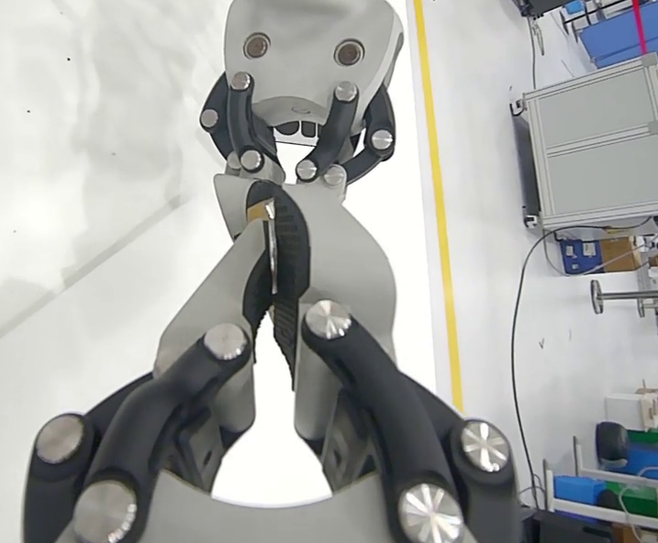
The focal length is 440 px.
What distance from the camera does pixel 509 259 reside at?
2.734 metres

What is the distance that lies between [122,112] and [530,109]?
3346 mm

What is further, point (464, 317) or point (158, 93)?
point (464, 317)

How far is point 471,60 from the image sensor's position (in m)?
2.684

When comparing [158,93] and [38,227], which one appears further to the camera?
[158,93]

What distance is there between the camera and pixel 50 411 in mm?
217

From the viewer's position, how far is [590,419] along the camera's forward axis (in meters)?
3.717

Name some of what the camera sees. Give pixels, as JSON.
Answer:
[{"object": "key", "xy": [270, 254]}]

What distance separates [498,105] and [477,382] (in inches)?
71.37

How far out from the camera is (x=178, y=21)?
30.2 centimetres

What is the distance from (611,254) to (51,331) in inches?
152.84

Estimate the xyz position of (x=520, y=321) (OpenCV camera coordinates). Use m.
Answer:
(1.110, 0.280, 2.766)

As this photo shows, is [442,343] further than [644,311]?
No

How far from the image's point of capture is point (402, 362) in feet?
1.601

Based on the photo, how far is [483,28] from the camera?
2933 millimetres

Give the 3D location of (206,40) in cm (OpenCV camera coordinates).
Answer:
(-9.4, -18.6, 32.3)

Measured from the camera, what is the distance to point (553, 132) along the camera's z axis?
2.986m

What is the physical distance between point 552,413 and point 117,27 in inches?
131.50
